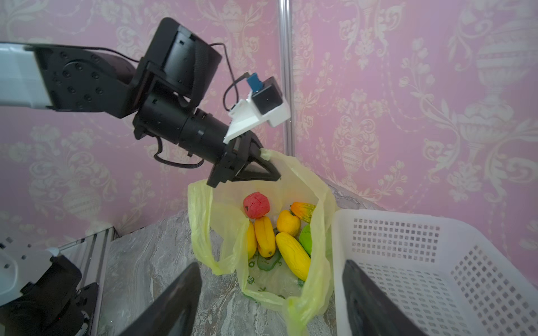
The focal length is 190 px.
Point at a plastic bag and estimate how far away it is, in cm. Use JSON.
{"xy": [299, 299], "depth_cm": 17.2}
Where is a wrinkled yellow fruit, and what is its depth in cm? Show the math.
Location: (262, 224)
Edges: (261, 217), (269, 257)
Apparent span = √((269 - 261)² + (257 - 217)²) = 41 px
Actual span ≈ 10.1 cm
Distance = focal length · actual span / apparent span = 190 · 10.1 / 41 = 46.8 cm
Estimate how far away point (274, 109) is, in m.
0.228
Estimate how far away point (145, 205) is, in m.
0.651
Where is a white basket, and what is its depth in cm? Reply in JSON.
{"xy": [434, 264], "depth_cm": 39.8}
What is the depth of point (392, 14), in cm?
45.2
